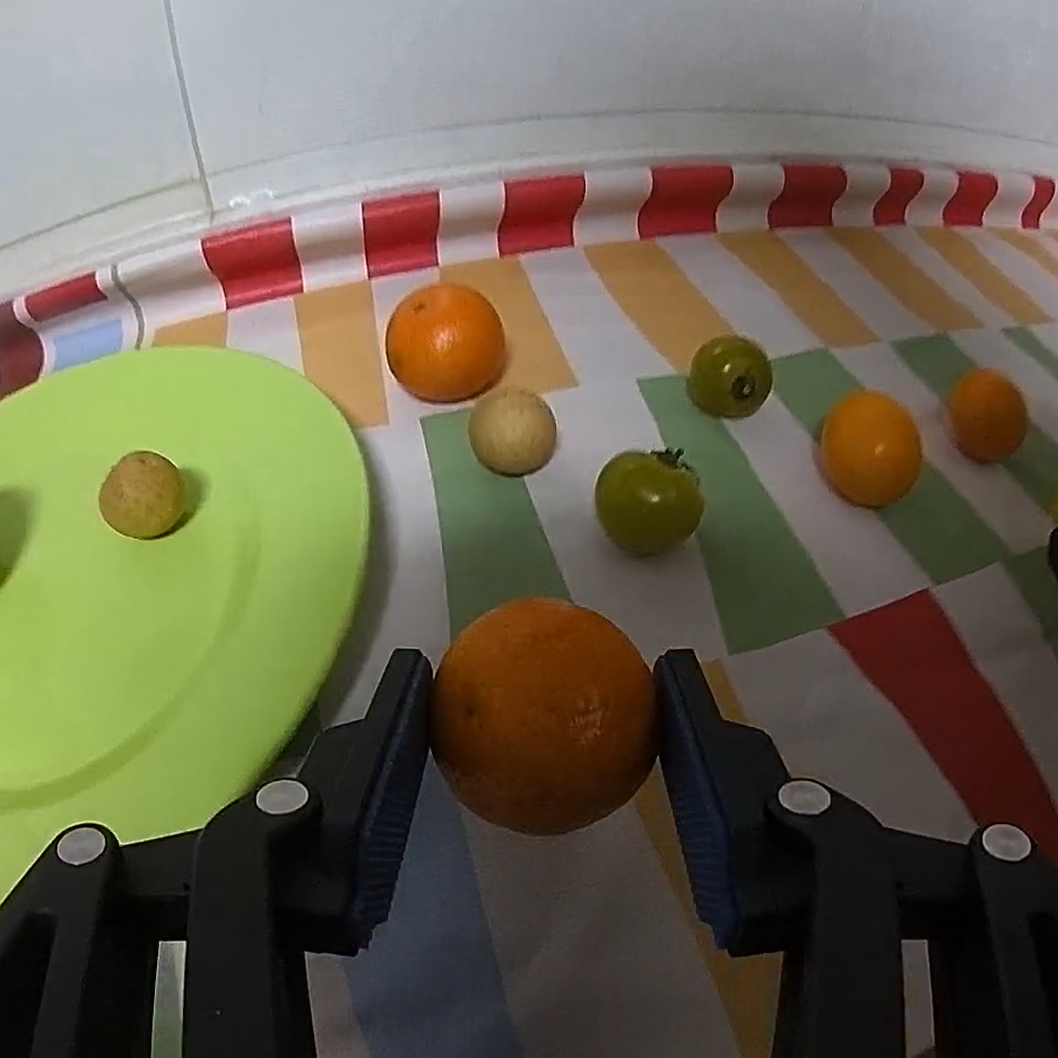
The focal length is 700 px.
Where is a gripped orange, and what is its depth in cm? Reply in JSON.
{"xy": [545, 716], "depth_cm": 9.8}
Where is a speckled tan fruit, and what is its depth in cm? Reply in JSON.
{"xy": [140, 495], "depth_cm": 17.7}
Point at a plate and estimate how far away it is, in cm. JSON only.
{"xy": [98, 685], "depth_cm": 15.3}
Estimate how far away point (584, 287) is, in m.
0.295
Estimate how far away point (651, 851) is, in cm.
13.3
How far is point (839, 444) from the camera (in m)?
0.193
